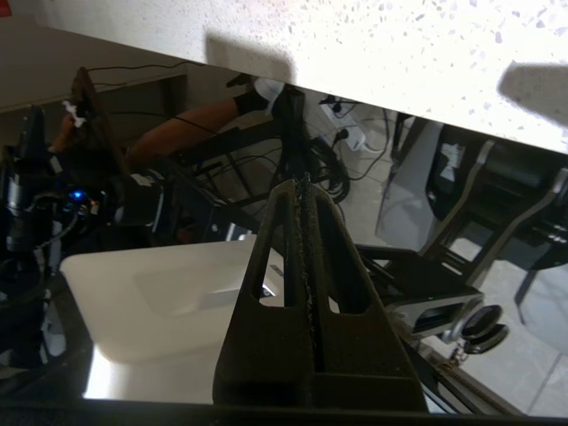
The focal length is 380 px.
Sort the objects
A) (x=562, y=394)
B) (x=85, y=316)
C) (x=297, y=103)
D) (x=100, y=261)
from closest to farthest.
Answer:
1. (x=85, y=316)
2. (x=100, y=261)
3. (x=562, y=394)
4. (x=297, y=103)

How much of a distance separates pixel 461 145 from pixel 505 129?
66.9 cm

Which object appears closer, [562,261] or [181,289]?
[181,289]

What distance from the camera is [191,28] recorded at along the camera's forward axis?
364mm

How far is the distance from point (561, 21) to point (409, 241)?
2.745 ft

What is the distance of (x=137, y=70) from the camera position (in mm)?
1916

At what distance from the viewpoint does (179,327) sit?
298 mm

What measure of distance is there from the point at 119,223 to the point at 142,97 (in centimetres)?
178.9

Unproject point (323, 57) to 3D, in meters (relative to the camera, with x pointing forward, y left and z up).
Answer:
(0.248, -0.025, 0.100)

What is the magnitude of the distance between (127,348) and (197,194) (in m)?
0.339

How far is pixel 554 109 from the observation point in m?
0.160

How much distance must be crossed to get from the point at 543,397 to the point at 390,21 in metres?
1.243

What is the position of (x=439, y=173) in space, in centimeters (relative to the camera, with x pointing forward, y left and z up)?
(84.3, -33.3, 8.6)

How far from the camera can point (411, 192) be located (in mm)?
912

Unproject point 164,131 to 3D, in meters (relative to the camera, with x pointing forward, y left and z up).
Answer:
(1.332, 0.425, 0.289)

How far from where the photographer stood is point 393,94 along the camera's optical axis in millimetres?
217

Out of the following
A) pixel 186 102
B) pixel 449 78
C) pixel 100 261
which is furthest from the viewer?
pixel 186 102

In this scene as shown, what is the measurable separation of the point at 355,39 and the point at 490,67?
7.9cm

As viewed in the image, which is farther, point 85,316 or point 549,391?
point 549,391

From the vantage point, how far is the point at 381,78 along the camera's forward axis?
220 mm

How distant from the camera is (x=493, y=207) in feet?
2.581

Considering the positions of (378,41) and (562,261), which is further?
(562,261)

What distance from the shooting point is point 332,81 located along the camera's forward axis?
25.0 centimetres
